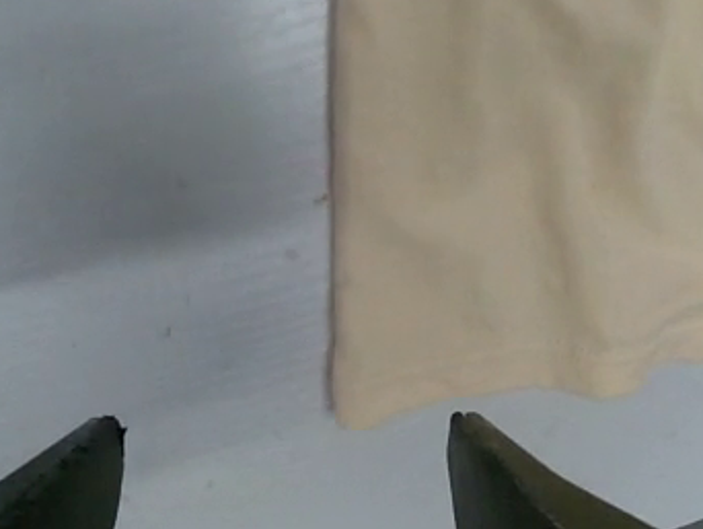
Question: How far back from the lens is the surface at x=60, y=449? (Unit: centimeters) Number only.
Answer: 11.9

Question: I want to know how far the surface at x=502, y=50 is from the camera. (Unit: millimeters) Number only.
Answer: 187

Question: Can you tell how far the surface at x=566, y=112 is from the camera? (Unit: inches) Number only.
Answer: 7.9

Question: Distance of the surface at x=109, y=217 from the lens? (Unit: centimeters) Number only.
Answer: 17.8

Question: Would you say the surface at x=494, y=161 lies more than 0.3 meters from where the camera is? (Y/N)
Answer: N

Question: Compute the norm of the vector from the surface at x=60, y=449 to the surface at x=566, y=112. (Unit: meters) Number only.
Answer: 0.143

